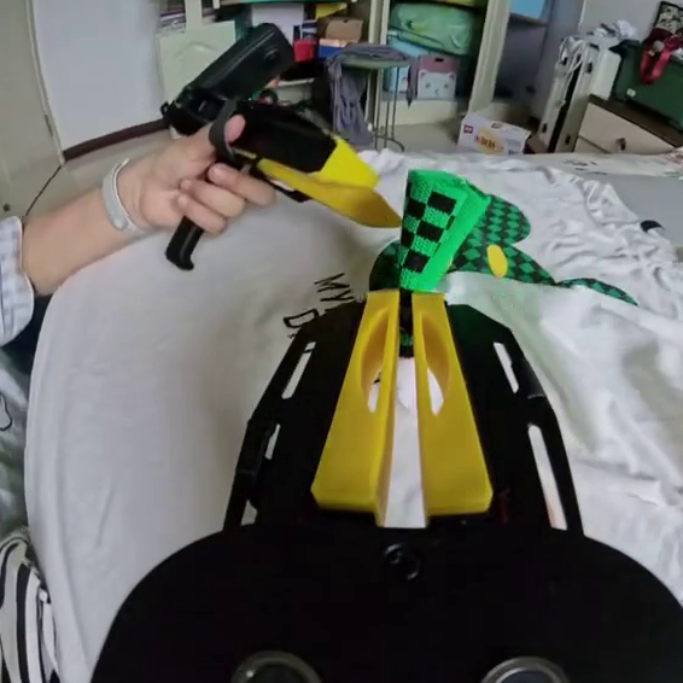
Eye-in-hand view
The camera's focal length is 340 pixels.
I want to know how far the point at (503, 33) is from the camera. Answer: 56.1 inches.
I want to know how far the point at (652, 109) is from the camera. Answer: 37.5 inches.
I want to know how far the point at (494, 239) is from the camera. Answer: 13.0 inches.
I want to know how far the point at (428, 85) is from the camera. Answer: 71.8 inches.
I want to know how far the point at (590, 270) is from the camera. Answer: 11.6 inches.
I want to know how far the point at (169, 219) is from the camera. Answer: 10.2 inches.
